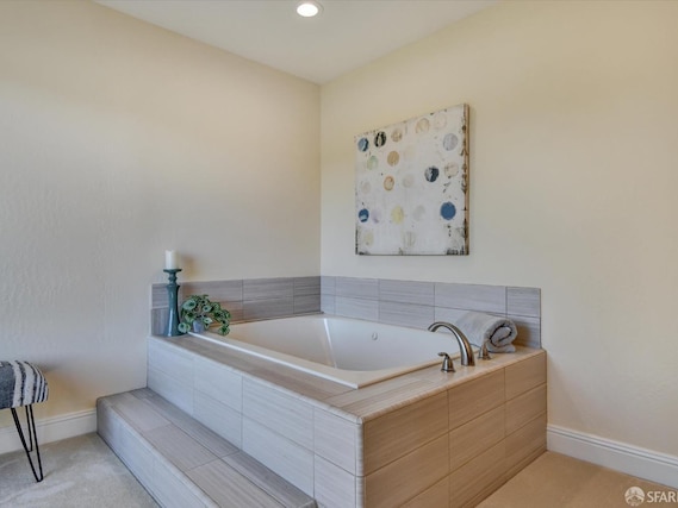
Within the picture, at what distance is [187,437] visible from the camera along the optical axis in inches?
69.6

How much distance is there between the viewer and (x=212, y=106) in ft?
9.12

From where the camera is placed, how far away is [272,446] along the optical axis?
4.94 feet

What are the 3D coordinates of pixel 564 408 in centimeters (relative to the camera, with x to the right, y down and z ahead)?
(114, 78, 209)

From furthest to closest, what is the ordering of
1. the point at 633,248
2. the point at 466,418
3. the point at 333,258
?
1. the point at 333,258
2. the point at 633,248
3. the point at 466,418

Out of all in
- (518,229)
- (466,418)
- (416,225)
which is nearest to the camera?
(466,418)

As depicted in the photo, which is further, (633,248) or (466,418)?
(633,248)

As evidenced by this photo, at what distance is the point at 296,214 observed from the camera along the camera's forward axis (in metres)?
3.27

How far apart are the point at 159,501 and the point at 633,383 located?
2.12m

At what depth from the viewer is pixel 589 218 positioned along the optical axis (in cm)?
200

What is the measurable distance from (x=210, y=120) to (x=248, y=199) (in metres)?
0.60

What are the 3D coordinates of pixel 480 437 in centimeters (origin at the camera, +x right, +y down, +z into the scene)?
(57, 74, 166)

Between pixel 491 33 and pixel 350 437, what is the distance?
230 centimetres

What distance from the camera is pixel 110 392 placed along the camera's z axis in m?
2.32

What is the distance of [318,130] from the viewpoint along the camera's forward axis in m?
3.44

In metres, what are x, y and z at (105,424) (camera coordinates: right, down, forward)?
(-1.26, 0.92, 2.13)

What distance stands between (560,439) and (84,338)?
8.53ft

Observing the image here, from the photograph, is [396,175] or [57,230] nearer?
[57,230]

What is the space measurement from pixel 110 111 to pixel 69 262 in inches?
35.9

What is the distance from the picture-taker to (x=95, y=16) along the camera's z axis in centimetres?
228

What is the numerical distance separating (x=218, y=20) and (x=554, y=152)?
208cm

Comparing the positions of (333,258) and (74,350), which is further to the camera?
(333,258)

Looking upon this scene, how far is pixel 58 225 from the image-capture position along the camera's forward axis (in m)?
2.14
